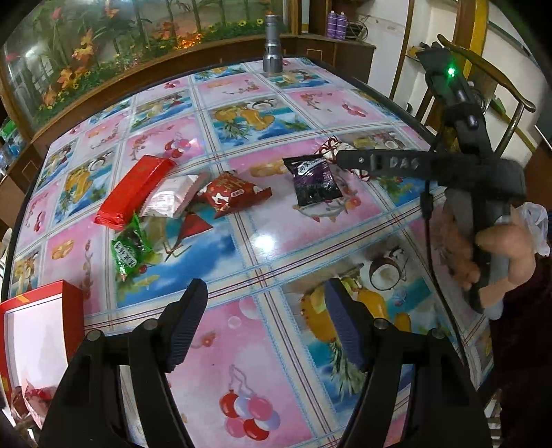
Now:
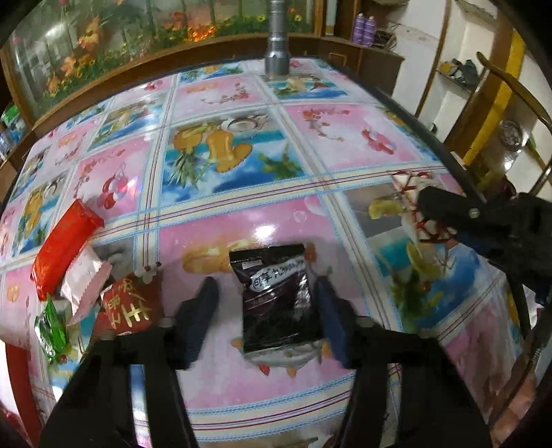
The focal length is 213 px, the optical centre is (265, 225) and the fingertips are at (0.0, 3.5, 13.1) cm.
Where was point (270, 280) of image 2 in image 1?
[308, 166]
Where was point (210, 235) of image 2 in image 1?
[264, 158]
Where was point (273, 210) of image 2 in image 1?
[298, 144]
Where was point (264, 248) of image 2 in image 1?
[300, 156]
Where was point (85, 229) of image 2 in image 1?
[163, 168]
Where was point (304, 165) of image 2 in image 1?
[309, 124]
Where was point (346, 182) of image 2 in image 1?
[337, 131]
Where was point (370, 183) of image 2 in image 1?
[352, 131]
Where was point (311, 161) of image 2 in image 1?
[313, 122]
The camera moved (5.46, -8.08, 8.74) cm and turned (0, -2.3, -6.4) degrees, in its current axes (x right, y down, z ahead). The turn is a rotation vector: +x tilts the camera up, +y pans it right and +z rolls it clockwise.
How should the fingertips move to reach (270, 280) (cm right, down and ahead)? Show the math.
Same point in image 1: (308, 166)
Lens distortion: small
Corrected for the turn = (308, 166) rotated by (0, 2.3, 6.4) degrees = (323, 171)
Disparity in y = 171 - 280 = -109 px
Pixels from centre = 171 - 225 = -54 px
Depth = (focal length × move down - pixels from centre × move ahead) / disparity = (213 × (-8.08) - (-54) × 8.74) / (-109) = (-1721.04 - (-471.96)) / (-109) = -1249.08 / (-109) = 11.5 cm
Right of the camera = (x - centre x) × depth / focal length = (270 - 265) × 11.5 / 213 = 0.3 cm
Down from the camera = (y - centre y) × depth / focal length = (280 - 225) × 11.5 / 213 = 3.0 cm
Offset = (right, down, depth) - fingertips = (0.3, 3.0, 11.5) - (0.0, 3.5, 13.1) = (0.3, -0.5, -1.6) cm
Is that point where the fingertips would close? yes
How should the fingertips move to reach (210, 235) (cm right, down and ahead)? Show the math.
Same point in image 1: (264, 158)
Lens distortion: small
Corrected for the turn = (264, 158) rotated by (0, 2.3, 6.4) degrees = (280, 159)
Disparity in y = 159 - 235 = -76 px
Pixels from centre = 159 - 225 = -66 px
Depth = (focal length × move down - pixels from centre × move ahead) / disparity = (213 × (-8.08) - (-66) × 8.74) / (-76) = (-1721.04 - (-576.84)) / (-76) = -1144.2 / (-76) = 15.1 cm
Right of the camera = (x - centre x) × depth / focal length = (210 - 265) × 15.1 / 213 = -3.9 cm
Down from the camera = (y - centre y) × depth / focal length = (235 - 225) × 15.1 / 213 = 0.7 cm
Offset = (right, down, depth) - fingertips = (-3.9, 0.7, 15.1) - (0.0, 3.5, 13.1) = (-3.9, -2.8, 2.0) cm
Is that point where the fingertips would close? no
